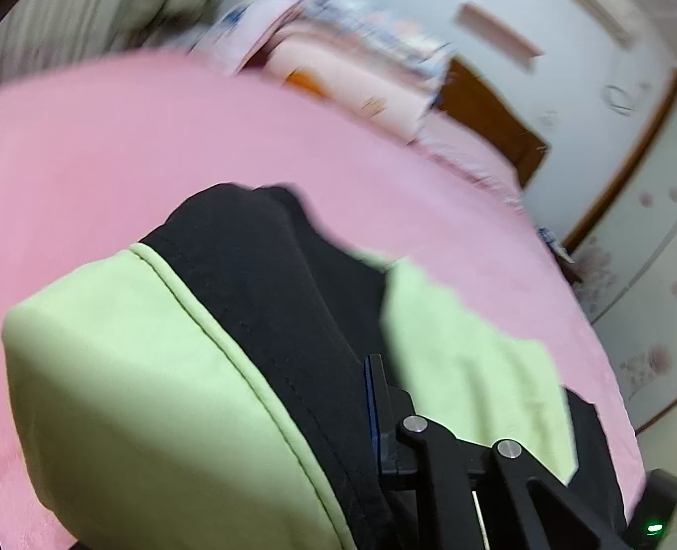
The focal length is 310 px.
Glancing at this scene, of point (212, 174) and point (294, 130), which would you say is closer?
point (212, 174)

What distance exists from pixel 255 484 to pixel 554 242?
1855 millimetres

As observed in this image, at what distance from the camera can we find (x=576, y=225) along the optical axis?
159.5 cm

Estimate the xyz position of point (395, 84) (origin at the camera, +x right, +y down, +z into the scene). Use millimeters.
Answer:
(197, -685, 926)

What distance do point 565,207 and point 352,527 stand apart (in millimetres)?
2171

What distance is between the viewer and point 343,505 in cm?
6.6

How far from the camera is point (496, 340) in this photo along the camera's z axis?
0.988 ft

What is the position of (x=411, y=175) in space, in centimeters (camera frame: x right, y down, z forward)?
(18.9, -26.0, 75.1)

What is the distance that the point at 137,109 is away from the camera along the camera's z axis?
0.379m

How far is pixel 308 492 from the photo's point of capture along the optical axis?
6.8cm

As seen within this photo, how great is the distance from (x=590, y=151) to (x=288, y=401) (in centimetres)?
219.6

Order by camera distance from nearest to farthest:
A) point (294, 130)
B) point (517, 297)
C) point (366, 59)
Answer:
1. point (517, 297)
2. point (294, 130)
3. point (366, 59)

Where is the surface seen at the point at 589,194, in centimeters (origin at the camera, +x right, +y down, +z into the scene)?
(165.8, -55.8, 146.3)

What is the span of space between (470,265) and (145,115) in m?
0.609

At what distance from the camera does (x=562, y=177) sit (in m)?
1.474

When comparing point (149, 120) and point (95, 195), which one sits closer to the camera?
point (95, 195)

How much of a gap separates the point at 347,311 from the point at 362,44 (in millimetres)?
1057

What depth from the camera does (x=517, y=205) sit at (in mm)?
1255

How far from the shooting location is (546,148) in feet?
4.395

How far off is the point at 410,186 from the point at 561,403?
54.4 centimetres

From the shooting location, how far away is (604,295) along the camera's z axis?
3.940 ft

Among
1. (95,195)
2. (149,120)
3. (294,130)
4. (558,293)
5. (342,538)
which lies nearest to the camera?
(342,538)
